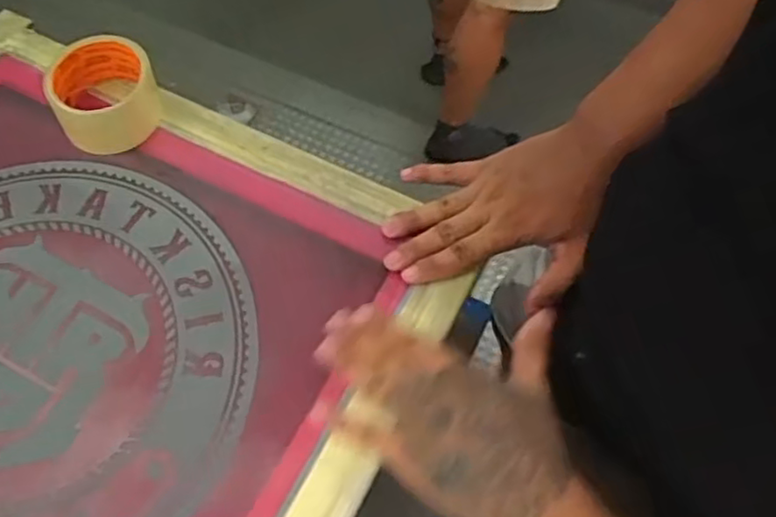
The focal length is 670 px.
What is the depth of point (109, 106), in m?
0.560
